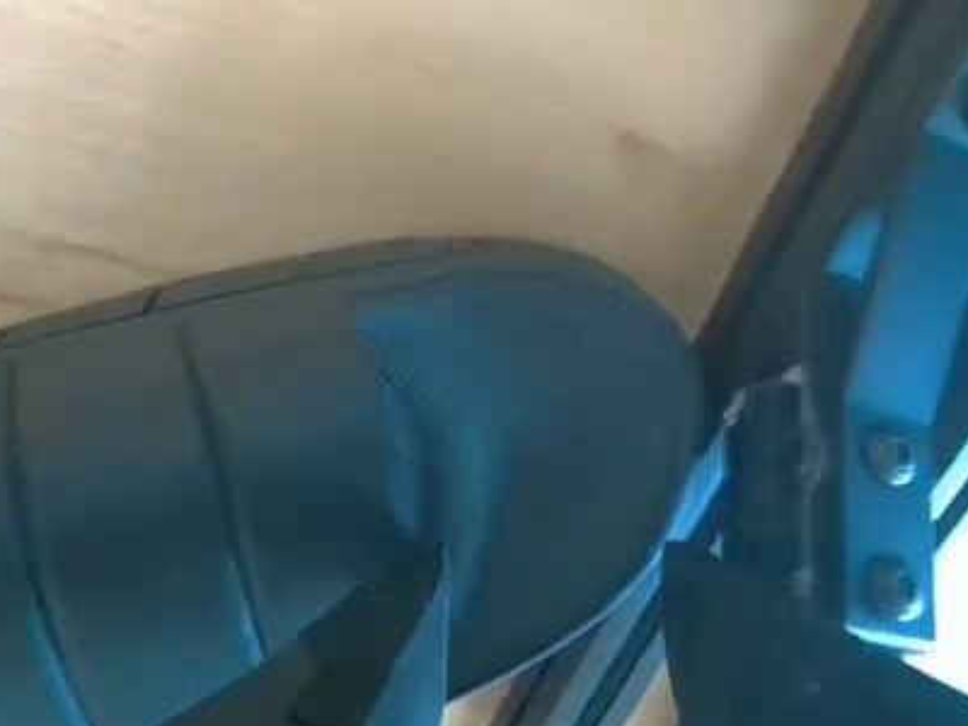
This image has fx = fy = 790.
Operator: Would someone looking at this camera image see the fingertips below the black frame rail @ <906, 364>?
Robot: Yes.
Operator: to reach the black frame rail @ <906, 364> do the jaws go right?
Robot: yes
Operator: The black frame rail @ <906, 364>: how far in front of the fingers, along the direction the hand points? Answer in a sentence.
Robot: The remaining forward travel before the fingers are even with the black frame rail @ <906, 364> is 28 millimeters.
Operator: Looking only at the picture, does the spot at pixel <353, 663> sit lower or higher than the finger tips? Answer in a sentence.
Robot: The spot at pixel <353, 663> is lower in the picture.
